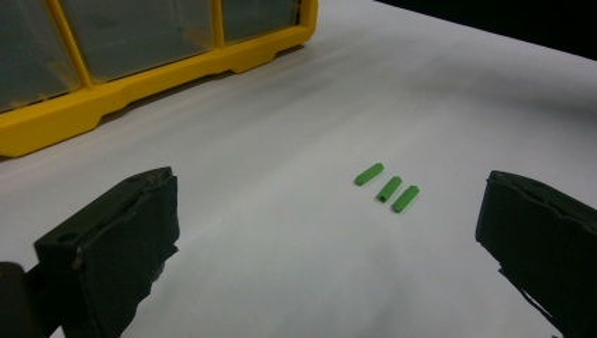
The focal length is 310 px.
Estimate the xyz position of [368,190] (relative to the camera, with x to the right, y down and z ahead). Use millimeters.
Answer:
(47, 15, 202)

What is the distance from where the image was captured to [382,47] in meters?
0.406

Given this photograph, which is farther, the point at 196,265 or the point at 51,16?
the point at 51,16

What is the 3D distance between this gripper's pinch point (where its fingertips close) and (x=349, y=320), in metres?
0.069

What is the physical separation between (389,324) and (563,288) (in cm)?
8.6

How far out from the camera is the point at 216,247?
6.29 inches

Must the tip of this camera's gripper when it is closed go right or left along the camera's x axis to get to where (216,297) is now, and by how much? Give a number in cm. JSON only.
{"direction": "left", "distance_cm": 4.8}

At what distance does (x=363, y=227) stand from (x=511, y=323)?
82 mm

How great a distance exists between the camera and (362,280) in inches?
6.05

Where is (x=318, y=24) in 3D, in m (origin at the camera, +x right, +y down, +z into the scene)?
(0.033, -0.215, 0.453)

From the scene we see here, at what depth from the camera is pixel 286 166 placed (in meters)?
0.212

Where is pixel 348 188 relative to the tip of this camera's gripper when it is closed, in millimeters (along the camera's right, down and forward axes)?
(23, 6, 90)

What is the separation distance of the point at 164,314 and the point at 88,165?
11.9 cm

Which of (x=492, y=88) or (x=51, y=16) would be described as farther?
(x=492, y=88)

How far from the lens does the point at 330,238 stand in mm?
171

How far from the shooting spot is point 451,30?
0.487 metres

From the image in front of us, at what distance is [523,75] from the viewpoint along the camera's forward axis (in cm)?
37.5

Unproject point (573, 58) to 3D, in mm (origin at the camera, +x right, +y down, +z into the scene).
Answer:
(396, -158, 433)

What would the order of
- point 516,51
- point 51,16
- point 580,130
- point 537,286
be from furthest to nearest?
point 516,51 → point 580,130 → point 51,16 → point 537,286

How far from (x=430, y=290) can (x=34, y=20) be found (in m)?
0.270

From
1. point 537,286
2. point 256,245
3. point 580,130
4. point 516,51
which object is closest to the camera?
point 537,286

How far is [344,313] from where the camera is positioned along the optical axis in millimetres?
141

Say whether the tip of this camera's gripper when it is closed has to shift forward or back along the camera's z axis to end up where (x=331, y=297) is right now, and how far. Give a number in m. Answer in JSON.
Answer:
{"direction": "forward", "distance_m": 0.033}

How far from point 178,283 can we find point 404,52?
38.3 cm

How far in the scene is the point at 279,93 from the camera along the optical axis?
287 millimetres

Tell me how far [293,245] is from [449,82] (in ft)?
0.932

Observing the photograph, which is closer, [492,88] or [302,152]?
[302,152]
